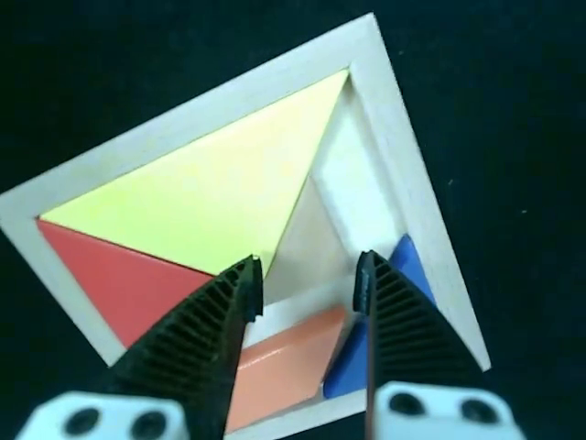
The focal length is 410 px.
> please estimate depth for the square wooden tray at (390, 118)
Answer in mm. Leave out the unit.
121
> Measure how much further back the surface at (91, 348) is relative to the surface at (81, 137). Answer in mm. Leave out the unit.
29
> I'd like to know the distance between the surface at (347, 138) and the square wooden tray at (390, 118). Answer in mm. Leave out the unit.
14
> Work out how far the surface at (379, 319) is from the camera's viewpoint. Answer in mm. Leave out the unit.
100
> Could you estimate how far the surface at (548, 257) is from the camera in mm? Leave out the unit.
142
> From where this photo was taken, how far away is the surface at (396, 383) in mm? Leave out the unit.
81
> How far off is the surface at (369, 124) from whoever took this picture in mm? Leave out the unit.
122
